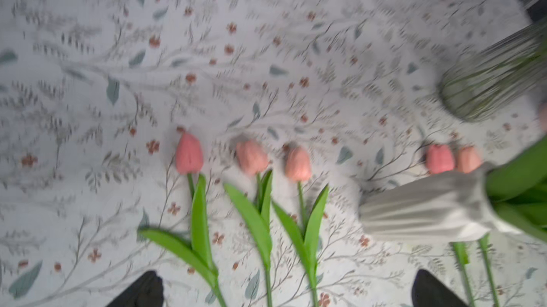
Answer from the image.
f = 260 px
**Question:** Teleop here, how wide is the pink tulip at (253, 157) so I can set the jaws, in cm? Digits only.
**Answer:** 3

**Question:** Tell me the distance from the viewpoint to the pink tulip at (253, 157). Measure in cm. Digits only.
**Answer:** 32

